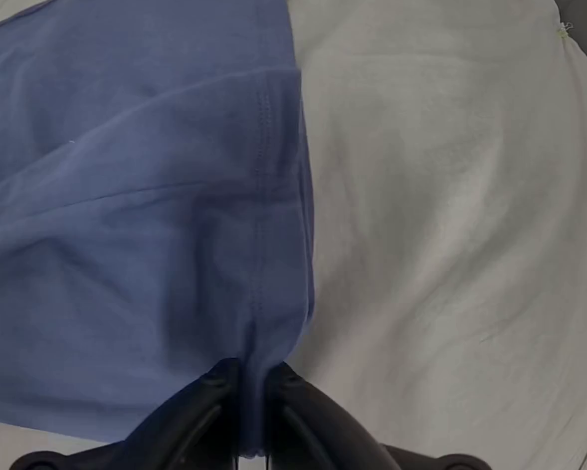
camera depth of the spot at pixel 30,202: 10.4 cm
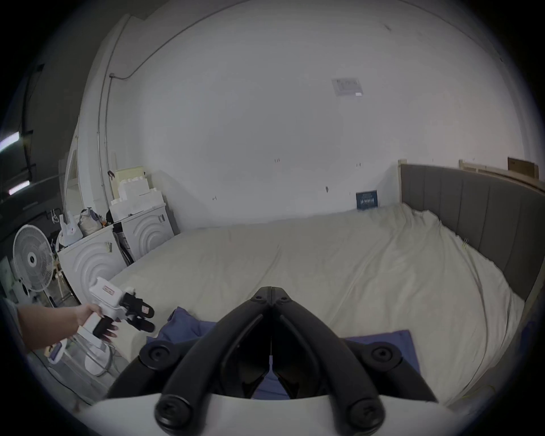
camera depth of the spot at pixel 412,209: 73.2 cm
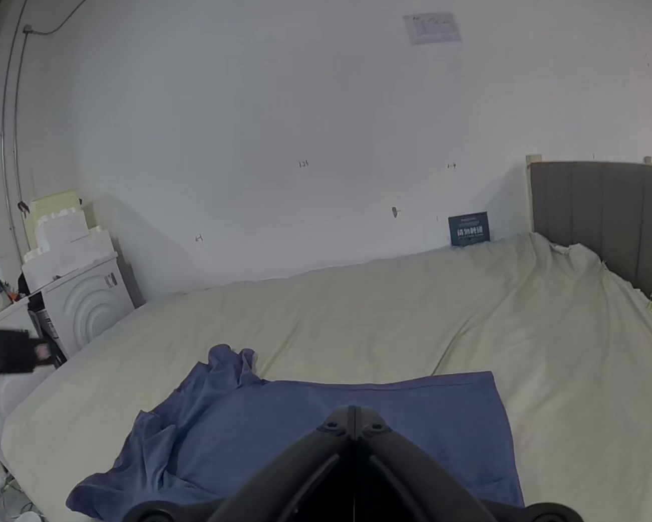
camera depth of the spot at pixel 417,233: 116.3 cm
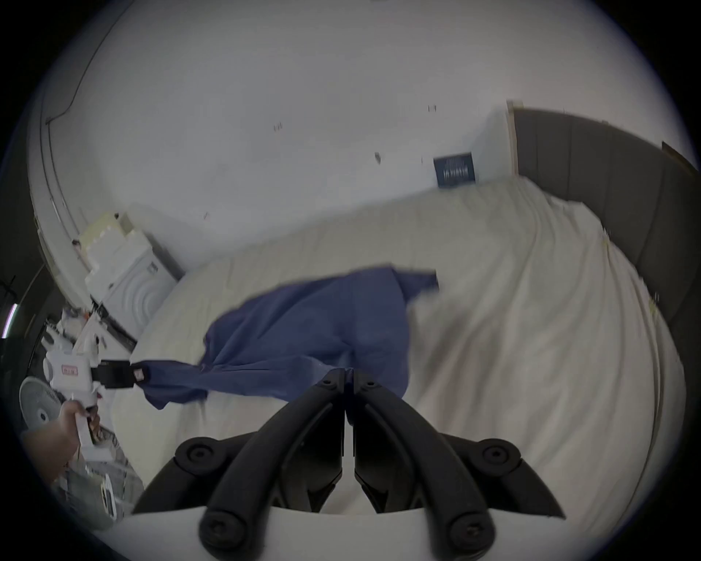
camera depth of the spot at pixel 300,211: 90.6 cm
